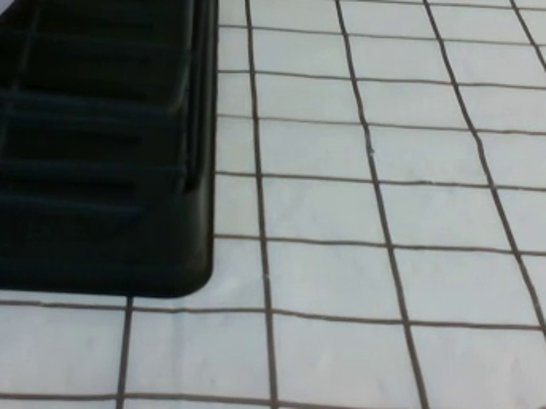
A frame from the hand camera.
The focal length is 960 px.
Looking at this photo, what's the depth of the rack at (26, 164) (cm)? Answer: Approx. 36.2 cm
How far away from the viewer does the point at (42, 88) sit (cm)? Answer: Approx. 44.7 cm
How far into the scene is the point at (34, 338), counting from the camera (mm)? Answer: Approx. 349 mm
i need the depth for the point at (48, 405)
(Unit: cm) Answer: Approx. 32.8 cm
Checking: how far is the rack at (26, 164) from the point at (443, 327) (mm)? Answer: Approx. 173 mm
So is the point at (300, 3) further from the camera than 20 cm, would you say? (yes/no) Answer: Yes
